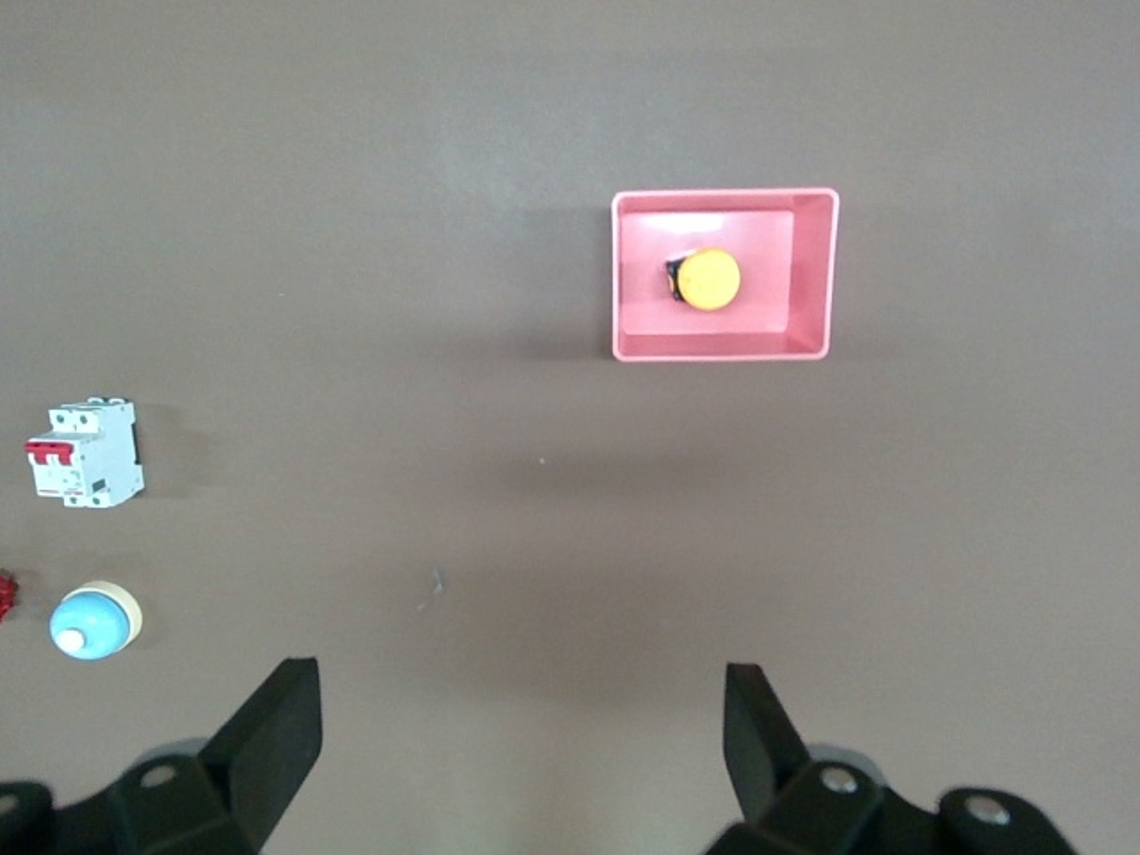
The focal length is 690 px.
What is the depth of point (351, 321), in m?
0.53
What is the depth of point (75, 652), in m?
0.57
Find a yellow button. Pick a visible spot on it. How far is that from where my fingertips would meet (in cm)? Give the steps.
Where the fingertips would meet: at (529, 681), depth ≈ 16.4 cm
Yellow button: at (709, 271), depth ≈ 43.6 cm
Ahead = object depth - fingertip depth = 43.6 - 16.4 = 27.2 cm
Right of the fingertips ≈ 9.6 cm
Down from the fingertips ≈ -16.0 cm
Distance = √(ahead² + right² + down²) = √(27.2² + 9.6² + (-16.0)²) = 33.0 cm
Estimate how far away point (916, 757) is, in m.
0.62
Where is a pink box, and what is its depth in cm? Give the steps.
Pixel: (777, 232)
Opposite edges: (613, 275), (832, 275)
Size in pixels = 832 - 613 = 219 px
Actual size ≈ 15.2 cm
Depth = focal length × actual size / size in pixels = 690 × 15.2 / 219 = 47.9 cm
